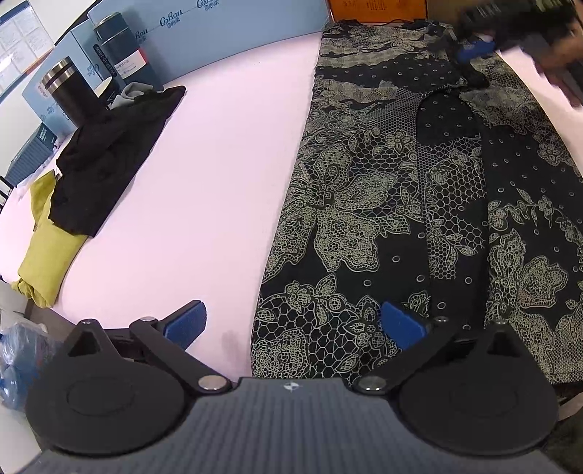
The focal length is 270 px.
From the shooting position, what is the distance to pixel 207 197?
9.57 inches

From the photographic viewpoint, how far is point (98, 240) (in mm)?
266

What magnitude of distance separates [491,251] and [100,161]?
439 millimetres

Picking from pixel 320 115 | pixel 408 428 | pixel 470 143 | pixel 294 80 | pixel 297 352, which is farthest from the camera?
pixel 294 80

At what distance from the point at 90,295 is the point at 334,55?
0.45m

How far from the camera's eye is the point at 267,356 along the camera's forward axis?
147mm

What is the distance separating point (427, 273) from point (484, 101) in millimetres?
234

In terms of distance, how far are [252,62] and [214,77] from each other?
0.249 feet

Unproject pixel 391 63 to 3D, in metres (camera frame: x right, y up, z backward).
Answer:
(0.134, 0.243, -0.293)

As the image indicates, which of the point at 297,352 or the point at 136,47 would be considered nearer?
the point at 297,352

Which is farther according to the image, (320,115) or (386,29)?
(386,29)

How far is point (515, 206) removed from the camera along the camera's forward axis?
0.494ft

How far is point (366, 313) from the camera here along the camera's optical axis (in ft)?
0.48

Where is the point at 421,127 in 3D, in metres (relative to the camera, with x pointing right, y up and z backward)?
(0.121, 0.108, -0.219)

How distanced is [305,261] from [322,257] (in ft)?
0.04

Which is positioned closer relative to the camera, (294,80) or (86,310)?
(86,310)

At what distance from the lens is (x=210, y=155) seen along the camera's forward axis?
0.28 m

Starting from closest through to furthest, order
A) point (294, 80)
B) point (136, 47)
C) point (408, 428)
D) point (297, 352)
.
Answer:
point (408, 428), point (297, 352), point (294, 80), point (136, 47)

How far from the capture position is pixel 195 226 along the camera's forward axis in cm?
22.9

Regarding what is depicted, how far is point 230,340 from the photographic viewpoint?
6.61 inches

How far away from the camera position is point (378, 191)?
0.19 meters

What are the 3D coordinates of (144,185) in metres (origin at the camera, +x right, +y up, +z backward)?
(-0.178, 0.070, -0.291)

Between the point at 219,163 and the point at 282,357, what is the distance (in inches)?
7.90
